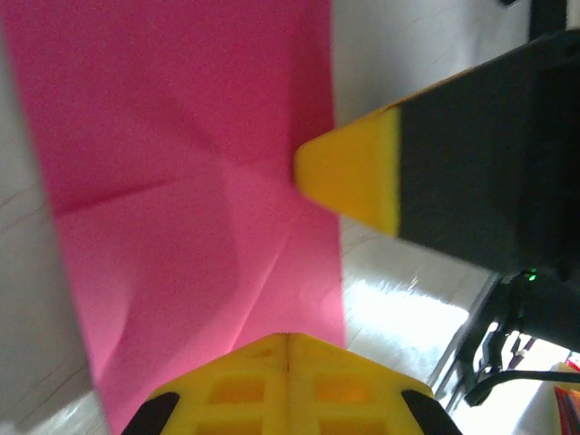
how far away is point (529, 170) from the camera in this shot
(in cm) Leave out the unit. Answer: 8.9
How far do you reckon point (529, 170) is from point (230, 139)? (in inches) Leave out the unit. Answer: 3.1
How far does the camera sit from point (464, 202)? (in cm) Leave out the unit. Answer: 9.1
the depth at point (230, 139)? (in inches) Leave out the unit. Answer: 4.1
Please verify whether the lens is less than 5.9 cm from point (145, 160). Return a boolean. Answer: false
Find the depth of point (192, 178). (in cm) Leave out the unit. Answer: 9.7
